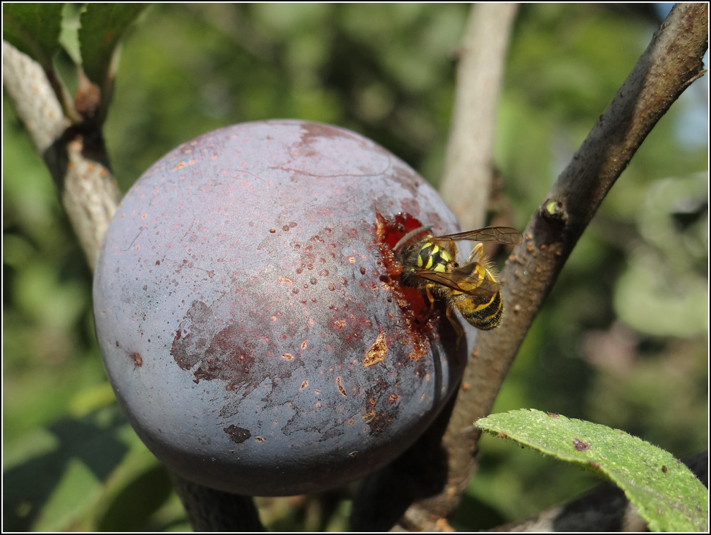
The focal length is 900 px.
Q: Looking at this photo, what's the depth of the plum at 275,308 in cm?
A: 9.8
Q: Tell me how far into the scene the spot at 276,449 sits, measured from the camera. I need it in cm.
A: 10.2
Q: How much distance separates the camera from the spot at 248,238 in cm?
A: 10.0
Q: Compute the depth of the spot at 392,188 in camera coordinates. I need it in cm.
A: 10.9
Q: Estimate depth: the spot at 327,409. I need it in cm.
A: 10.0
